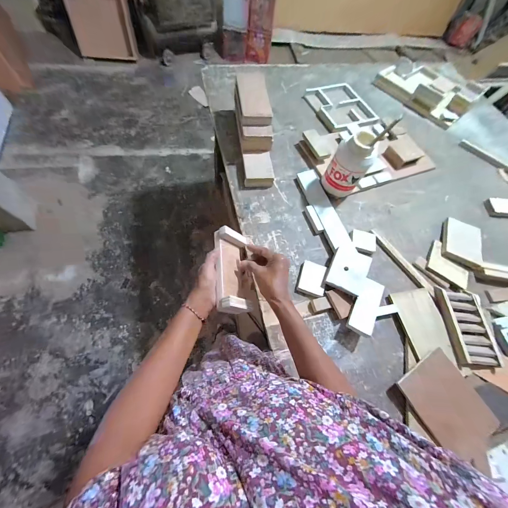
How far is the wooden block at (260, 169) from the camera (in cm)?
64.0
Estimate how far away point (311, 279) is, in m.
0.535
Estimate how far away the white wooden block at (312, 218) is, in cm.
60.7
